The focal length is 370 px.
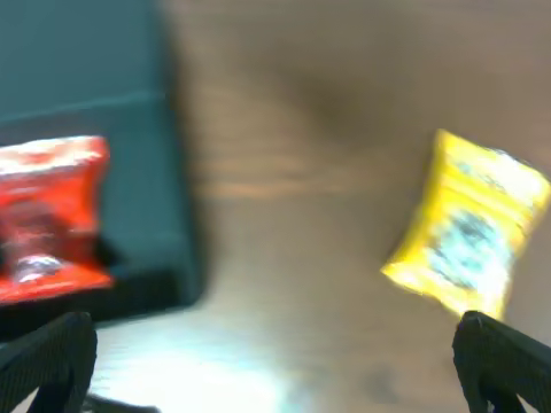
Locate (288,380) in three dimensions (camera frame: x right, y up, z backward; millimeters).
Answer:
(13, -169, -363)

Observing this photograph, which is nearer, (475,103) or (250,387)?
(250,387)

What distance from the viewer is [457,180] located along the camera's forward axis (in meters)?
0.375

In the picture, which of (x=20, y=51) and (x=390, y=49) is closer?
(x=20, y=51)

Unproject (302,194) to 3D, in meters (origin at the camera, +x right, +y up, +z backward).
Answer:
(0.028, 0.013, -0.386)

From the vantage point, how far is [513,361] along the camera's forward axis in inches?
2.83

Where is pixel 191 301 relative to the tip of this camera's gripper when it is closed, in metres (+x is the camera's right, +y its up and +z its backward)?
(-0.080, -0.056, -0.262)

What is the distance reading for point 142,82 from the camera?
1.041 ft

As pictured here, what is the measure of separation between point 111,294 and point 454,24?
0.469 m

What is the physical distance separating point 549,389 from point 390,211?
33.5 centimetres

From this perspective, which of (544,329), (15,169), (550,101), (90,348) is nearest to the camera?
(90,348)

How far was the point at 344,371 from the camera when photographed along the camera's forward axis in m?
0.366

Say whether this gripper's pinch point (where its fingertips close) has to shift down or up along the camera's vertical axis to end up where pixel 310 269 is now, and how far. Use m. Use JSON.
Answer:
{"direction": "down", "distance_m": 0.029}

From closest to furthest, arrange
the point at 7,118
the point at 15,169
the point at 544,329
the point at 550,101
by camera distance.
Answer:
the point at 7,118 < the point at 15,169 < the point at 544,329 < the point at 550,101

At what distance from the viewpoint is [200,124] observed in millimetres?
391

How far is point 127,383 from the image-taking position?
35.5 centimetres

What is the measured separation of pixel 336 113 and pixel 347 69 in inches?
2.03

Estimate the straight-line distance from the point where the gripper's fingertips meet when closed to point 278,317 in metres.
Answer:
0.285

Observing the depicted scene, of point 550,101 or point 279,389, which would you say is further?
point 550,101

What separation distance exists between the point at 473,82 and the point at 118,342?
0.462 m

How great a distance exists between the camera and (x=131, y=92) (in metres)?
0.311

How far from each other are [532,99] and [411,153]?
0.154 meters

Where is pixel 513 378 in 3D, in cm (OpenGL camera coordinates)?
(4.6, -3.3, -7.2)

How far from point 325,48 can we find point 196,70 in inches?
5.60

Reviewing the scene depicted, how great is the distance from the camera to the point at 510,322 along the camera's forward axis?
381 millimetres

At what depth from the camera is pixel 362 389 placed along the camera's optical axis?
365 millimetres

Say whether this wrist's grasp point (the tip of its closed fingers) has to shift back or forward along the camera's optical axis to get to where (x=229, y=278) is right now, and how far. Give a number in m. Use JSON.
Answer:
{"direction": "forward", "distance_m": 0.277}
